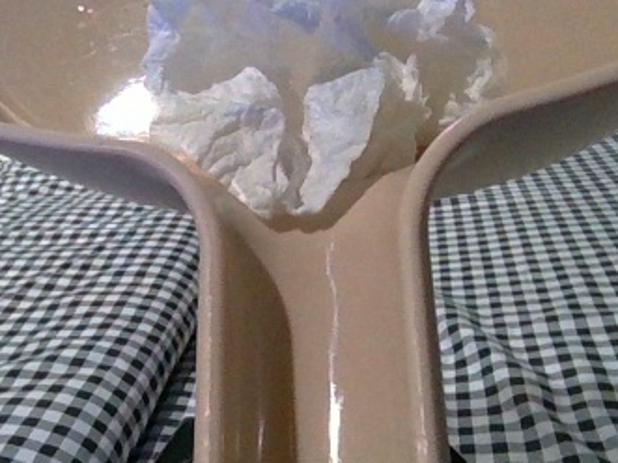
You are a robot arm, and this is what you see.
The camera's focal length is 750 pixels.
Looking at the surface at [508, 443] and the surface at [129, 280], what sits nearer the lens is the surface at [508, 443].
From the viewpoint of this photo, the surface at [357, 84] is 0.118 m away.
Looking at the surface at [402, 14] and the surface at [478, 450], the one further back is the surface at [478, 450].
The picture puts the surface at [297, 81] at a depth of 0.126 m.
